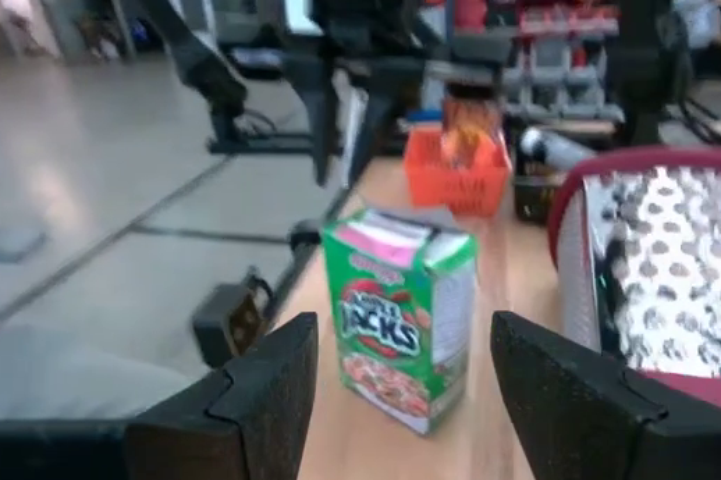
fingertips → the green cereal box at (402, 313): 4.9 inches
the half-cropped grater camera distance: 8.9 inches
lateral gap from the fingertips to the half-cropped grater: 6.3 inches right
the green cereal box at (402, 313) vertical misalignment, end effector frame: 2.2 inches down
